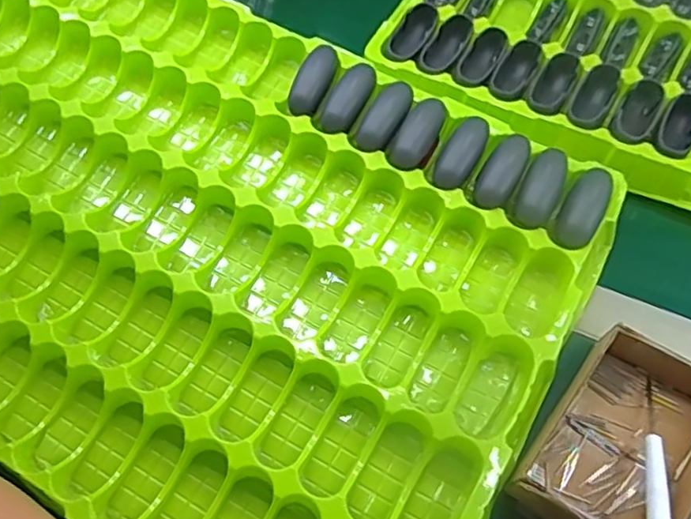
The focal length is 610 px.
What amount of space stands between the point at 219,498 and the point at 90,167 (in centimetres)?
26.6

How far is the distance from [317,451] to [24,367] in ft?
0.660

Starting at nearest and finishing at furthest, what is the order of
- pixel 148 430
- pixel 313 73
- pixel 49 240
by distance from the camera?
pixel 148 430, pixel 49 240, pixel 313 73

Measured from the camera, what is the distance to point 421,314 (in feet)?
1.382

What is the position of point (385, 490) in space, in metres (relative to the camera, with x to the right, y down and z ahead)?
(0.023, 0.141, 0.361)

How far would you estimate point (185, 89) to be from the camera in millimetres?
472

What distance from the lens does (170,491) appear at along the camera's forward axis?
346mm

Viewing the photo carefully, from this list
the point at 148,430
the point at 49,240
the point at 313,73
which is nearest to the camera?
the point at 148,430

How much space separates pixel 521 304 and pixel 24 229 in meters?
0.356

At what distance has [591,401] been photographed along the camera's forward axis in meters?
0.397

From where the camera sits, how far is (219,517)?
34.3 cm

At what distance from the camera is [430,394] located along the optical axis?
1.269 feet

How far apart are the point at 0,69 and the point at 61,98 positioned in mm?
62

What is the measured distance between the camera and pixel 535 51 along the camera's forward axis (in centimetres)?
53.1

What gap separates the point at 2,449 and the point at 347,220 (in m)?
0.274

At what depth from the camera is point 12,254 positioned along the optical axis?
1.367ft

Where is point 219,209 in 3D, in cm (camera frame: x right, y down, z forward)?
(-9.6, -3.6, 44.5)

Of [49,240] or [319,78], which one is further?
[319,78]

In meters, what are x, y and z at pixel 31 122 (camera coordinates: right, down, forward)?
(-0.246, -0.105, 0.458)

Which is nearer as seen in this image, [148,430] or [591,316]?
[148,430]

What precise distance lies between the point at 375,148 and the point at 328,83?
6.6 cm

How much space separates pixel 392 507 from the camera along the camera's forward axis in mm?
354

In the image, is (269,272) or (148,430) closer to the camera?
(148,430)
